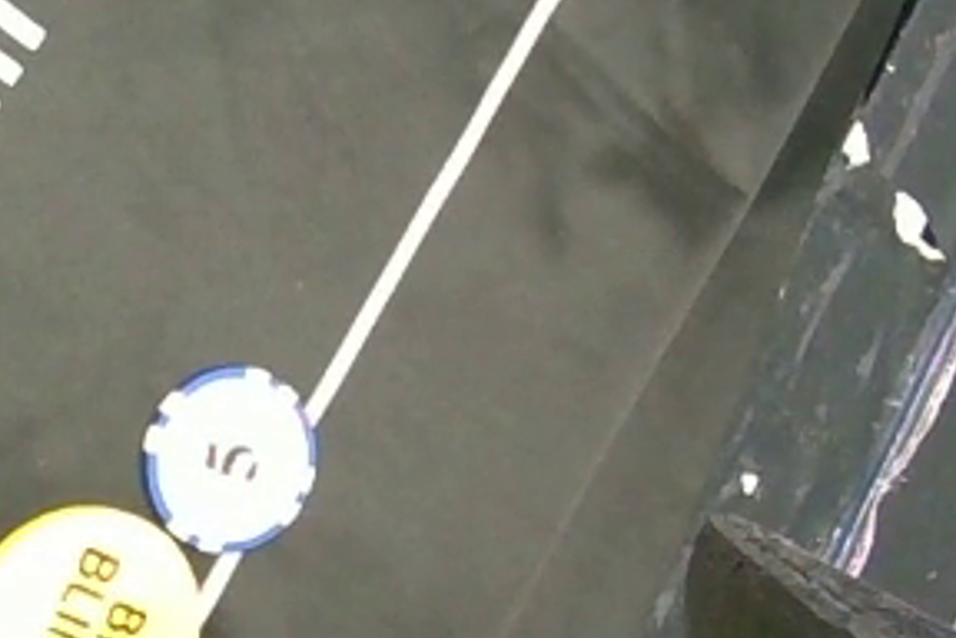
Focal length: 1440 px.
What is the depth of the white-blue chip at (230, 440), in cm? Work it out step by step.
Actual span ≈ 3.9 cm
Edges: (230, 367), (230, 549)
Span in the image = 549 - 367 = 182 px
Distance = focal length · actual span / span in the image = 1440 · 3.9 / 182 = 30.9 cm
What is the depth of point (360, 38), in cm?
31.3
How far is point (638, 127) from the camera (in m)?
0.351
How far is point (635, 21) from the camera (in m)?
0.348
